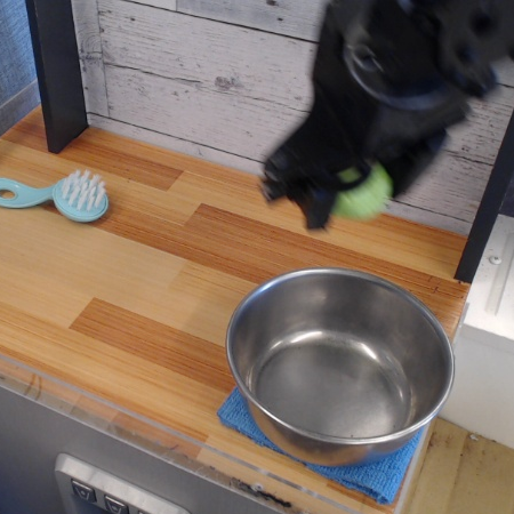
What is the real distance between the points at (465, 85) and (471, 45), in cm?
8.9
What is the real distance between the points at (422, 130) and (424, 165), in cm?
3.2
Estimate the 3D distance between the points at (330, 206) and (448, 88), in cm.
8.4
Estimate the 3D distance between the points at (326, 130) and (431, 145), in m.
0.053
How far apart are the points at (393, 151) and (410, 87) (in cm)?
5.0
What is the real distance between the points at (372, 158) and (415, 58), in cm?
8.8
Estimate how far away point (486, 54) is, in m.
0.223
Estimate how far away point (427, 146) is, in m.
0.307
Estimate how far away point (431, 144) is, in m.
0.307
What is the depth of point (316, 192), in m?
0.296
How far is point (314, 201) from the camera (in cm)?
30.2
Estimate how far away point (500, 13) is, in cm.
20.4
